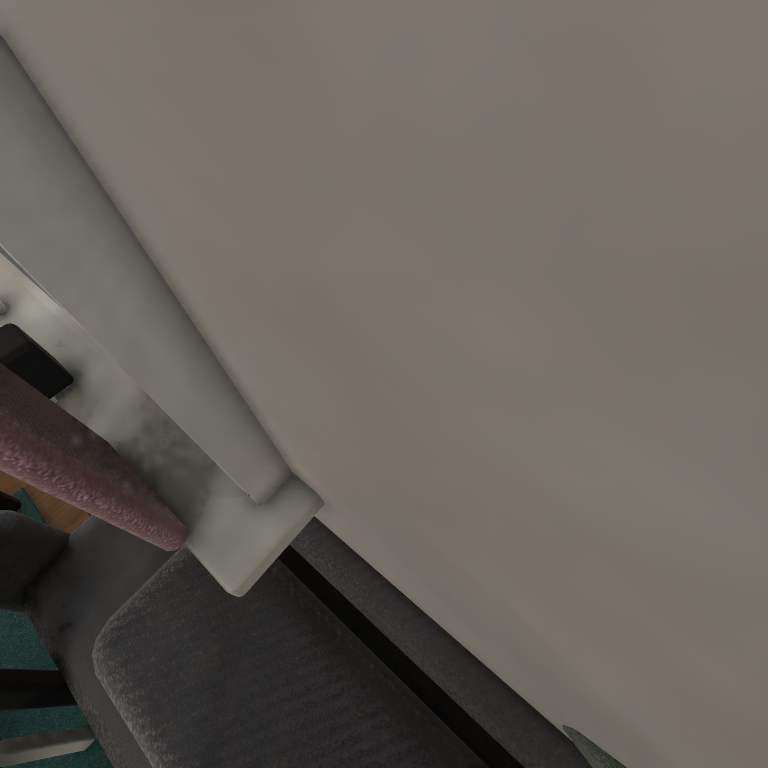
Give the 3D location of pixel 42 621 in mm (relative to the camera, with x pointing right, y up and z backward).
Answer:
(-851, -592, -1032)

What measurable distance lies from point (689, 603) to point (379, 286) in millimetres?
166

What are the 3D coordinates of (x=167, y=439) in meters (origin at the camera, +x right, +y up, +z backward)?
(-0.379, -0.097, -0.725)

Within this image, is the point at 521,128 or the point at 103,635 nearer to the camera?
the point at 521,128

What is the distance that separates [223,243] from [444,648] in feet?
2.770

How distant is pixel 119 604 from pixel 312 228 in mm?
1225

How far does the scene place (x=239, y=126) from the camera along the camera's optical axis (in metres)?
0.136

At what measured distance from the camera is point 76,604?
1.027 meters

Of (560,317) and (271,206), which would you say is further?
(271,206)

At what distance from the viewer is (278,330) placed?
0.811 feet

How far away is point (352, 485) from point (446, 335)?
0.311 m

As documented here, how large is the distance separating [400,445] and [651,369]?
0.535 feet

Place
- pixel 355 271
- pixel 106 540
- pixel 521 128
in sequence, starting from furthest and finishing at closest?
1. pixel 106 540
2. pixel 355 271
3. pixel 521 128

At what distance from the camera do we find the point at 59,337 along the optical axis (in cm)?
90.3

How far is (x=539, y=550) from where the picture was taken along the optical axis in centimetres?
21.7

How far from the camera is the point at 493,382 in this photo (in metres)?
0.141

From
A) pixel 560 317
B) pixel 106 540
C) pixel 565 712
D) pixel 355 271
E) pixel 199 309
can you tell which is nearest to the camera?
pixel 560 317

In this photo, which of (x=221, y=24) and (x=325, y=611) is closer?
(x=221, y=24)

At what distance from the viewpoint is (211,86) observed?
0.131 meters

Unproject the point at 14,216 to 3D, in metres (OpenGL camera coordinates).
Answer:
(-0.224, 0.102, -0.251)

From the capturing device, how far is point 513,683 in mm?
678

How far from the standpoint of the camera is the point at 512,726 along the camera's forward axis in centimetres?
72.7

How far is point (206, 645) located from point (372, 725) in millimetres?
356
